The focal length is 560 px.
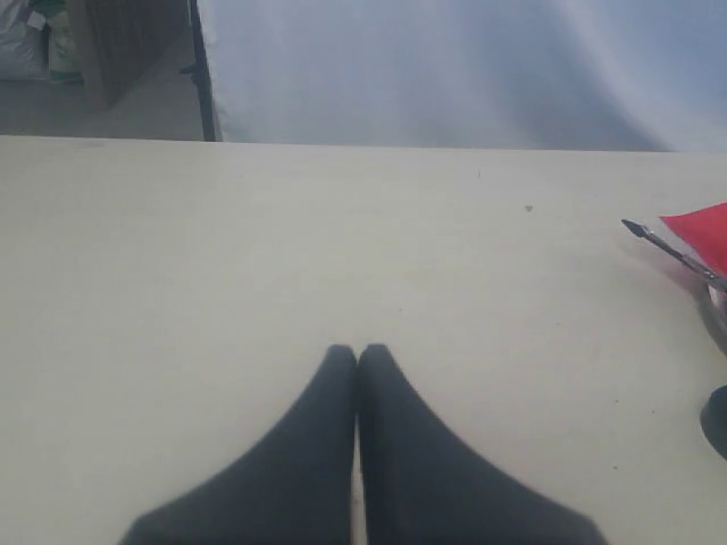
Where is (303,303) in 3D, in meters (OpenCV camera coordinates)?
(-0.044, 0.043, 0.422)

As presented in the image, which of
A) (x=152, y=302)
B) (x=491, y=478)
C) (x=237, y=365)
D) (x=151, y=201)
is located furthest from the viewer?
(x=151, y=201)

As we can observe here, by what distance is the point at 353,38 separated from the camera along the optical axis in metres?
0.81

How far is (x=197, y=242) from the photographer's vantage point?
487 mm

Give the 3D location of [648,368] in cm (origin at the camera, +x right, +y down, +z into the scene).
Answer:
(19.0, 8.1, 37.5)

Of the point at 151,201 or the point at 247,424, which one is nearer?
the point at 247,424

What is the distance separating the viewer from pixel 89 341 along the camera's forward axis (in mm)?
384

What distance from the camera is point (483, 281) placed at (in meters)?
0.45

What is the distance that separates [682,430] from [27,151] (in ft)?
2.19

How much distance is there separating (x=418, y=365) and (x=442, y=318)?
0.05 m

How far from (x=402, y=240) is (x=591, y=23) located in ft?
1.65

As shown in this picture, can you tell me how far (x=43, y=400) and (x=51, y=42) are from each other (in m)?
2.29

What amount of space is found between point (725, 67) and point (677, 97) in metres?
0.07

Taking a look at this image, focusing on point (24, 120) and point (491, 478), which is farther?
point (24, 120)

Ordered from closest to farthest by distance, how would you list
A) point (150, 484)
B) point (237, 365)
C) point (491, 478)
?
1. point (491, 478)
2. point (150, 484)
3. point (237, 365)

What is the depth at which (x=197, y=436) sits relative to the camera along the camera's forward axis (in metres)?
0.32

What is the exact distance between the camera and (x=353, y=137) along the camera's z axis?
89.4 cm

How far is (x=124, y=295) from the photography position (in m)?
0.42

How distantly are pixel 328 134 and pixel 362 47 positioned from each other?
0.14 meters

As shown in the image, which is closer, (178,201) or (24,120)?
(178,201)

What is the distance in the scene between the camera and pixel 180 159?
62.4cm

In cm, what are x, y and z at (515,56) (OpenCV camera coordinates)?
(22.4, -27.8, 81.8)

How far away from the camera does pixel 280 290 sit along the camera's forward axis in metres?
0.43
